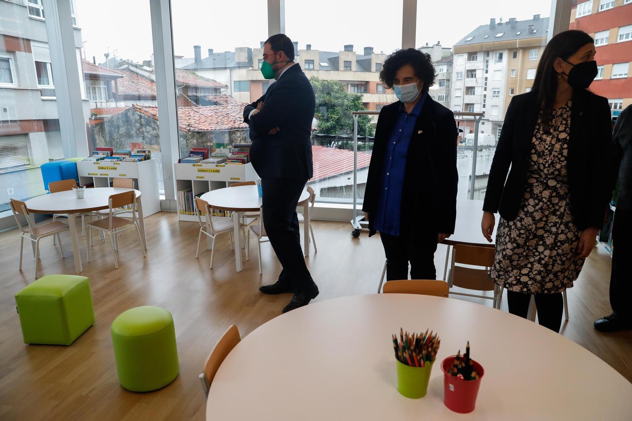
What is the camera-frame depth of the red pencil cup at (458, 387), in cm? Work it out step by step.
Opposite edges: (455, 355), (455, 412)
Real size across the view ~ 15.1 cm
Size in pixels = 412 - 355 = 57 px
Focal length ~ 430 px
Distance from the camera = focal length * real size / size in pixels = 430 * 15.1 / 57 = 113.9 cm
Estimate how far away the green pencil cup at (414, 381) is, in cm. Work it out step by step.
Opposite edges: (396, 359), (424, 396)
Real size across the view ~ 12.9 cm
Size in pixels = sqrt((424 - 396)**2 + (396 - 359)**2) = 46 px
Distance from the camera = focal length * real size / size in pixels = 430 * 12.9 / 46 = 120.6 cm
